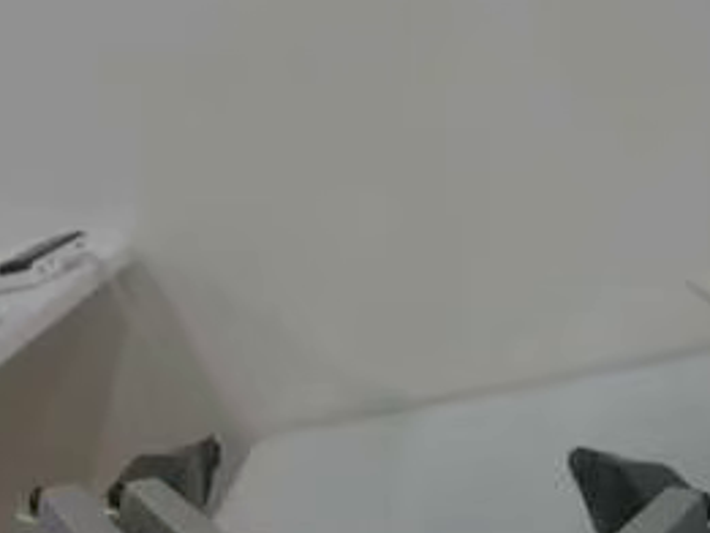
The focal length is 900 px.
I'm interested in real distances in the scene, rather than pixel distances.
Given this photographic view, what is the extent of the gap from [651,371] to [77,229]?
0.510m

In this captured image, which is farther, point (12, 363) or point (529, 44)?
point (12, 363)

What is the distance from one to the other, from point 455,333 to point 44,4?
450mm

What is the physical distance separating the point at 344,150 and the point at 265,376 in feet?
0.721

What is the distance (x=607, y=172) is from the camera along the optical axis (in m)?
0.714

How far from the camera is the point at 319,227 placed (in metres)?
0.768

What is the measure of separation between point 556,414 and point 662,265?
0.150 m

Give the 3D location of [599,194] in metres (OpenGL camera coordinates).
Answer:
(0.198, 0.058, -0.719)

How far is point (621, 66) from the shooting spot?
690 mm

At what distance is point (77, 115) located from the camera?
779 mm

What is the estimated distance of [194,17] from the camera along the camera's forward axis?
739mm

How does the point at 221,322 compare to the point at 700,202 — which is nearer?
the point at 700,202

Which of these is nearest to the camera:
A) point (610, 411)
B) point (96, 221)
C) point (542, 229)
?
point (610, 411)

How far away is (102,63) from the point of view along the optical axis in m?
0.763

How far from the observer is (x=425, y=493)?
2.165 ft

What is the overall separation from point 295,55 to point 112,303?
282 mm

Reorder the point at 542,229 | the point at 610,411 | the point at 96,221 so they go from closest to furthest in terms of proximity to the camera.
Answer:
the point at 610,411 → the point at 542,229 → the point at 96,221

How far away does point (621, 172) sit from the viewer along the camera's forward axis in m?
0.712

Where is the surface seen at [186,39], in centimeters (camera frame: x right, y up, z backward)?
(-14.1, 19.0, -74.5)

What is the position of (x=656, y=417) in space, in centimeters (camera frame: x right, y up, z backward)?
(22.3, -11.1, -66.0)

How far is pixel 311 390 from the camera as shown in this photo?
2.661 feet

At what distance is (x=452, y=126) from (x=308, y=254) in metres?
0.166

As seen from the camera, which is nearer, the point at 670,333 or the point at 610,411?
the point at 610,411
